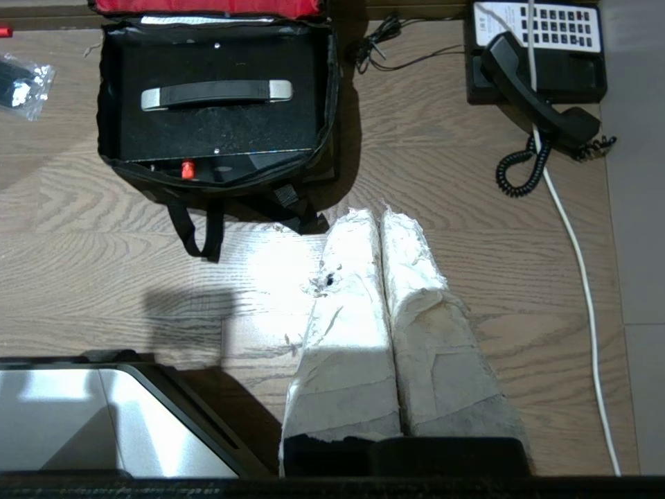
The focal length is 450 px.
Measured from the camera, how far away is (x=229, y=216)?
720 millimetres

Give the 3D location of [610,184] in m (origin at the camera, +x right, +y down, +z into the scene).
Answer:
(0.437, -0.103, 0.691)

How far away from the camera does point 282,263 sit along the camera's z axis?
0.70 meters

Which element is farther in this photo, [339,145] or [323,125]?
[339,145]

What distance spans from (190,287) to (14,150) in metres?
0.39

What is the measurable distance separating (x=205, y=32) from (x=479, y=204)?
0.47m

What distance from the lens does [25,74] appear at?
0.78 meters

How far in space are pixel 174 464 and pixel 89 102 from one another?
0.63m

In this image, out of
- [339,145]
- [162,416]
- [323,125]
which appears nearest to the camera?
[162,416]

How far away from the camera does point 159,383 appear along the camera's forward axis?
0.44 meters

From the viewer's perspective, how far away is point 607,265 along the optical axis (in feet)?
2.23

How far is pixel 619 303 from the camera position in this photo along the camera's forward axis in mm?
669

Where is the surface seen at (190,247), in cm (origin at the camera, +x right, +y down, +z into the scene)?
(-20.2, -0.2, 64.0)

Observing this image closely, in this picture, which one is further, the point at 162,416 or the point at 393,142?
the point at 393,142

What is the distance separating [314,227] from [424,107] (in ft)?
0.90

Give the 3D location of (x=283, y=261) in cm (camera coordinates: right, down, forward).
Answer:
(-7.7, 2.0, 70.4)

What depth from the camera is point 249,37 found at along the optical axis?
60.7 cm

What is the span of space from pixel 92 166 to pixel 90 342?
0.941 feet

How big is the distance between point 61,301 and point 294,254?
0.38 m

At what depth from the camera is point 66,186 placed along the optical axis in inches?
29.16

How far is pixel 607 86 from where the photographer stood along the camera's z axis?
2.298ft

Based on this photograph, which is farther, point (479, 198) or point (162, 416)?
point (479, 198)

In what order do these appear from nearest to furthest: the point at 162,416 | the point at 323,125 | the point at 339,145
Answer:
the point at 162,416
the point at 323,125
the point at 339,145
